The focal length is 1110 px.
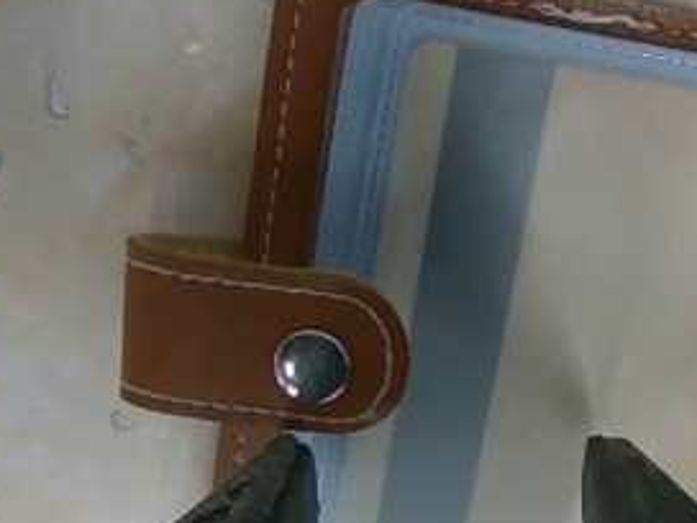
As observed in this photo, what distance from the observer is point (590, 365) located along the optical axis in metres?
0.15

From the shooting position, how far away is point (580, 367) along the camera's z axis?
6.00 inches

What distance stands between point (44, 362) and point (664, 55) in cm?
9.6

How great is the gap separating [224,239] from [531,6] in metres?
0.05

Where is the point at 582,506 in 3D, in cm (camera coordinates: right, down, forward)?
(3.1, 3.3, 14.5)

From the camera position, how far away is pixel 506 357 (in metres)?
0.15

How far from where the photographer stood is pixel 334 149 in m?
0.15

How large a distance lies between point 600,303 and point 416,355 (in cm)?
2.6

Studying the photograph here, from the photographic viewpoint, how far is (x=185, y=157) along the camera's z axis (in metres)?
0.15

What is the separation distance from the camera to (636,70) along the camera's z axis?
14.4 cm

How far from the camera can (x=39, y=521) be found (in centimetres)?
17.0

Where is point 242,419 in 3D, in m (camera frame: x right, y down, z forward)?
(-0.013, 0.020, 0.145)

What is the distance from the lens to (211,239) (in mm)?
159

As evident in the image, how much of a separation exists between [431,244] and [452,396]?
0.02 metres

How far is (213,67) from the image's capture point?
15.2 centimetres

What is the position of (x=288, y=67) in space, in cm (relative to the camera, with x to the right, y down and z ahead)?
(-0.7, -2.5, 14.8)
